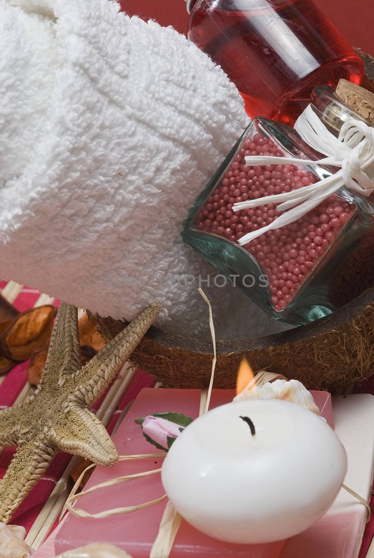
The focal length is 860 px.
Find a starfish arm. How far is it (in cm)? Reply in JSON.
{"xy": [112, 358], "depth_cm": 27.0}
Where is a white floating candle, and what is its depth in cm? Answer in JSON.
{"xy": [254, 471], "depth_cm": 20.5}
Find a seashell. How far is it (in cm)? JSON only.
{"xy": [282, 394], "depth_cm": 24.1}
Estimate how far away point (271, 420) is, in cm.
21.6
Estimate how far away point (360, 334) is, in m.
0.258
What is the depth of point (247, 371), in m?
0.267
